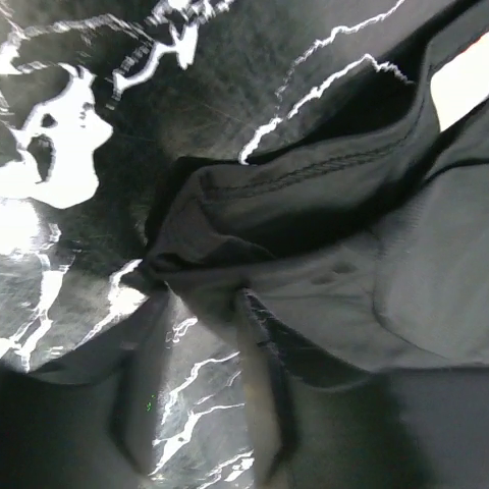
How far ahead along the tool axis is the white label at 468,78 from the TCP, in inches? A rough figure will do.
2 in.
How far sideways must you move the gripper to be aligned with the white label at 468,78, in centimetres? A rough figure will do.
9 cm right.
